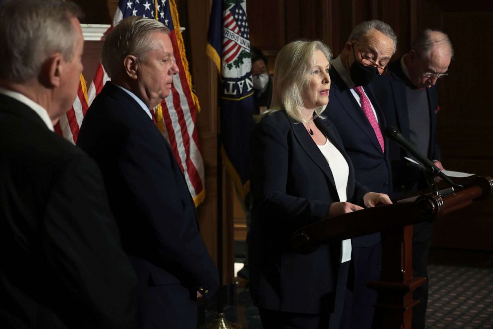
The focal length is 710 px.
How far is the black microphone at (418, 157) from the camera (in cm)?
263.1
